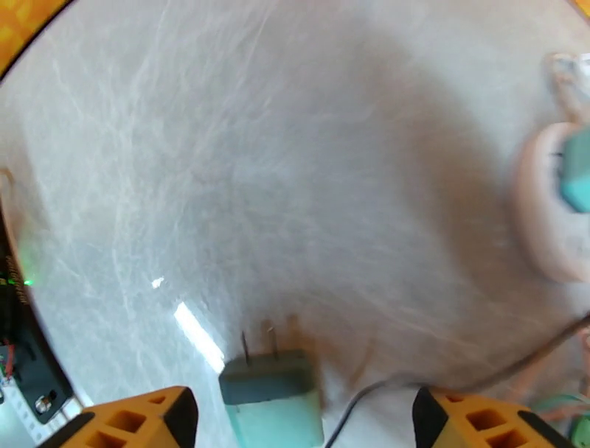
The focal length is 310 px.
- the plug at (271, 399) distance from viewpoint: 127 mm.
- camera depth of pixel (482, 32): 164 mm.
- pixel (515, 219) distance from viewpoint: 151 mm.
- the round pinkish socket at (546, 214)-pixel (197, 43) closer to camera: The round pinkish socket at (546, 214).
